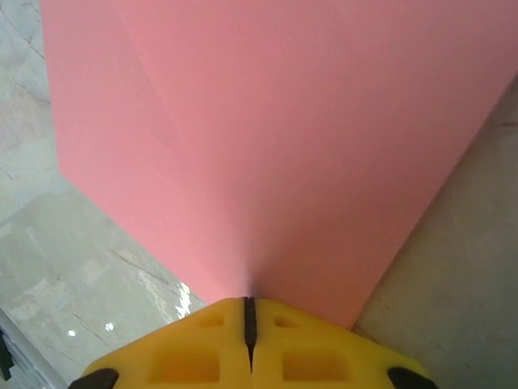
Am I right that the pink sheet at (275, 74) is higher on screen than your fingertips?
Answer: Yes.
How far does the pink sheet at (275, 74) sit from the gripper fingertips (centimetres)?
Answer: 5.6cm.
